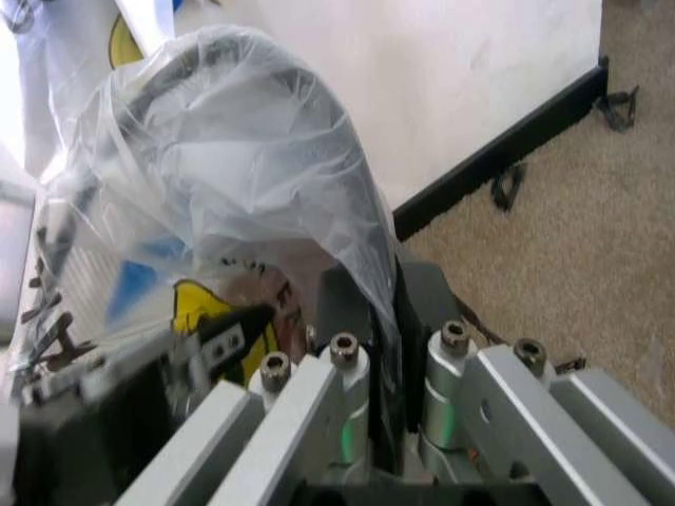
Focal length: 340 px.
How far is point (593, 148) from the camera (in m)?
0.49
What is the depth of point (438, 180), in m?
0.53
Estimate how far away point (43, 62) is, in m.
0.29
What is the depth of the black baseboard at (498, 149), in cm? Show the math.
True span ≈ 4.6 cm
Opposite edges: (492, 140), (510, 165)
Apparent span = √((510 − 492)² + (165 − 140)²) = 31 px
Distance = focal length × true span ÷ apparent span = 340 × 4.6 ÷ 31 = 50.5 cm
